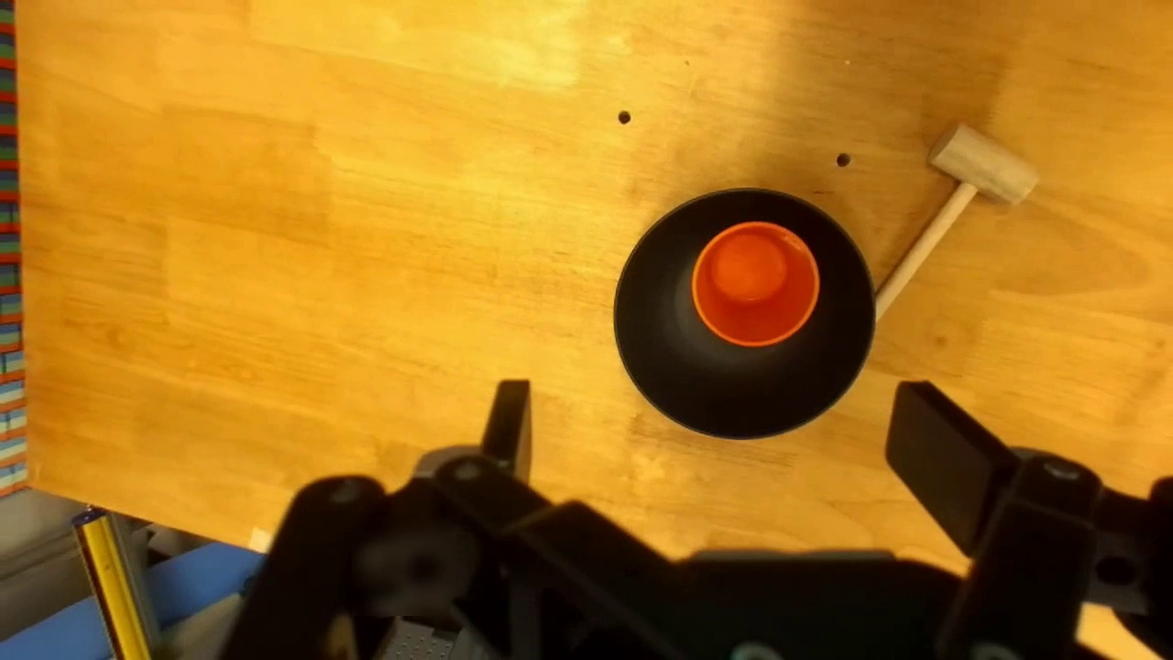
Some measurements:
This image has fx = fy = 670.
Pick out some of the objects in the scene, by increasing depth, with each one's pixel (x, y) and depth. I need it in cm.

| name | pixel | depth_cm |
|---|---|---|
| wooden mallet | [980, 163] | 43.9 |
| orange cup | [755, 284] | 50.3 |
| black bowl | [706, 383] | 51.4 |

